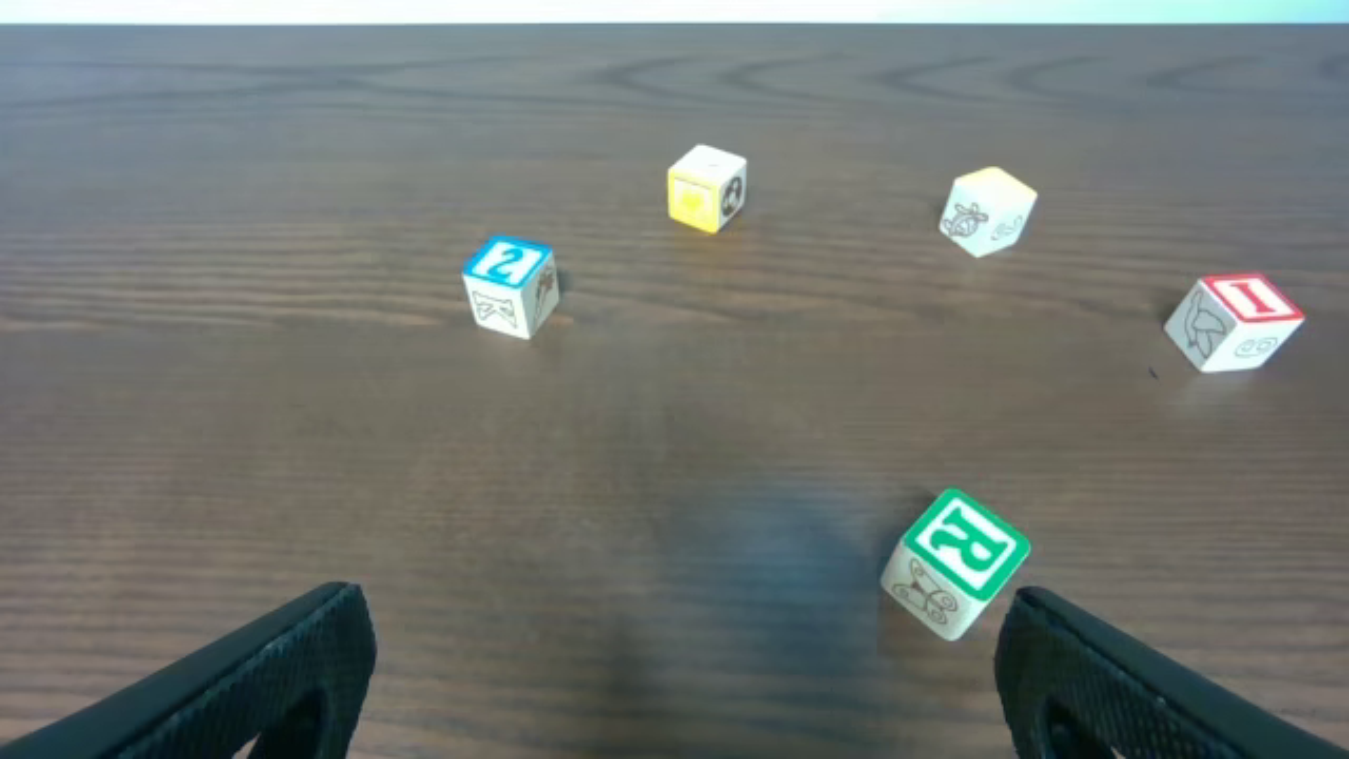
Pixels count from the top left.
Find the true width of the pale block at (x=991, y=201). I need it in cm.
4.1 cm
